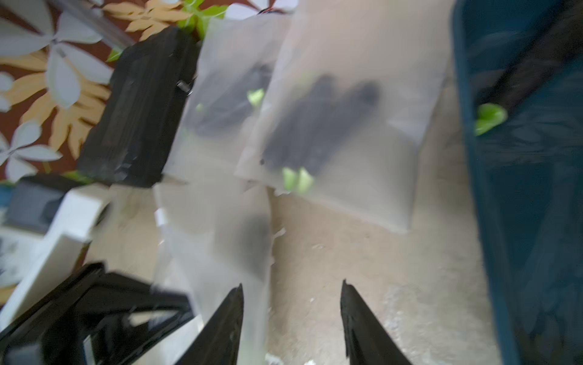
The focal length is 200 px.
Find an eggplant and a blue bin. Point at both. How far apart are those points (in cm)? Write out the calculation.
Eggplant: pixel (231, 108), depth ≈ 36.9 cm
Blue bin: pixel (525, 160), depth ≈ 19.5 cm
Gap across the image ≈ 34.6 cm
Depth gap = 36.9 - 19.5 = 17.4 cm
Distance = sqrt(gap across the image^2 + depth gap^2) = sqrt(34.6^2 + 17.4^2) = 38.7 cm
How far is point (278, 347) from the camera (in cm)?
25.9
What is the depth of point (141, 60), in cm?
50.8
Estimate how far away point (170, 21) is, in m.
0.53
